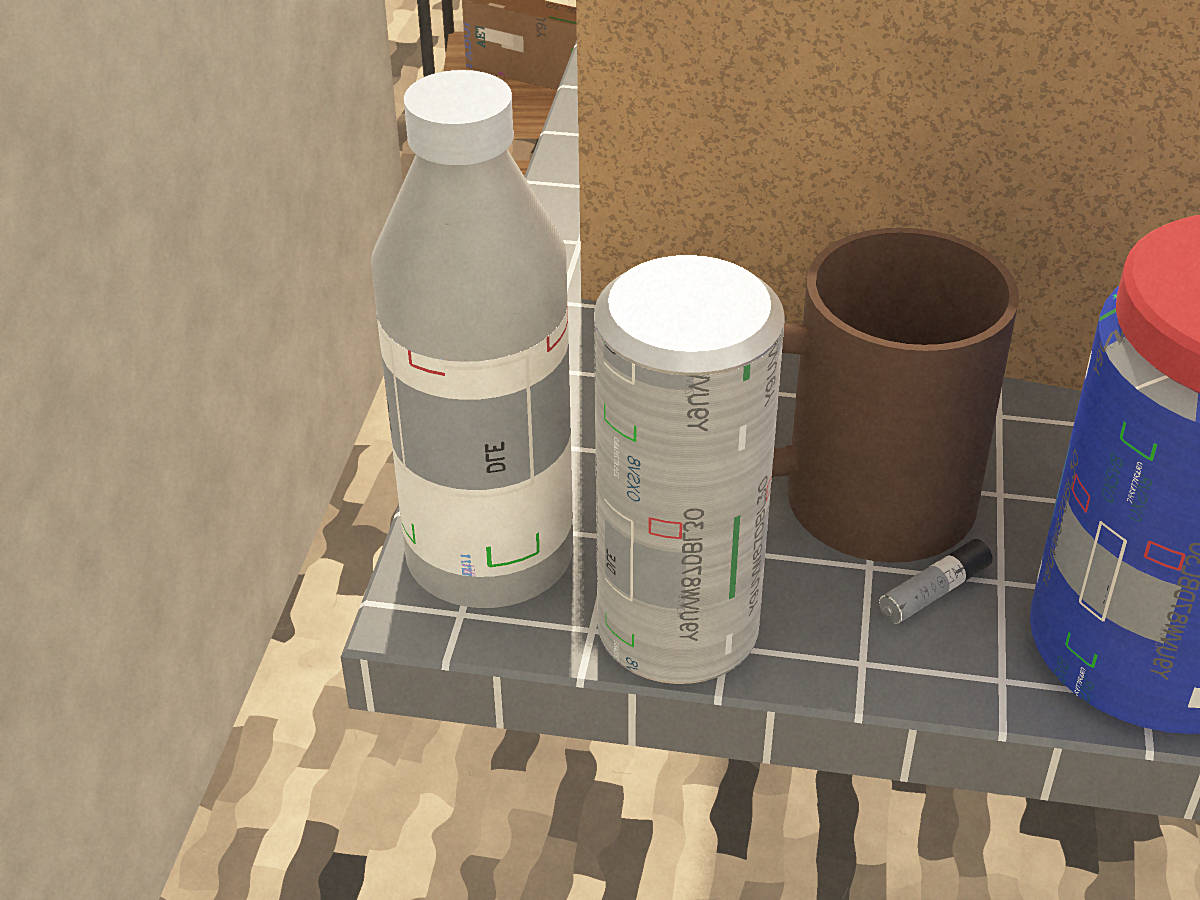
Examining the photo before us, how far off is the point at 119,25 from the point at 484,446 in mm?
694

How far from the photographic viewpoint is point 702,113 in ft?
2.023

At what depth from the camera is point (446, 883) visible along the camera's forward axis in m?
1.332

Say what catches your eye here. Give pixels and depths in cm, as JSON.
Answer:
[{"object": "bottle", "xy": [475, 353], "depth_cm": 48.8}, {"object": "battery", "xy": [935, 581], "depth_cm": 55.3}]

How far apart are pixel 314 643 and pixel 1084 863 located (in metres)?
0.694

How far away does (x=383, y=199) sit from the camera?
174.4cm

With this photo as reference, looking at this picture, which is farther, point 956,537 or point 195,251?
point 195,251

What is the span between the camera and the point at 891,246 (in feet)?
1.855

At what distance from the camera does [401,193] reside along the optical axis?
0.482m

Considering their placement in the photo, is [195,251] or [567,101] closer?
[567,101]

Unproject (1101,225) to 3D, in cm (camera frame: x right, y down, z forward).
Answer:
(17.9, -8.0, 59.5)

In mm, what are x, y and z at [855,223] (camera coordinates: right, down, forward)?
(96, -85, 627)

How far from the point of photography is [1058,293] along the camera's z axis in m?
0.619

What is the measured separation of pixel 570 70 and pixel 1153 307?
45.2 centimetres

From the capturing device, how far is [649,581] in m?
0.501

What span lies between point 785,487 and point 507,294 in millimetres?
166

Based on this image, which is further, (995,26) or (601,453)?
(995,26)

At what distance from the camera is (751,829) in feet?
4.493
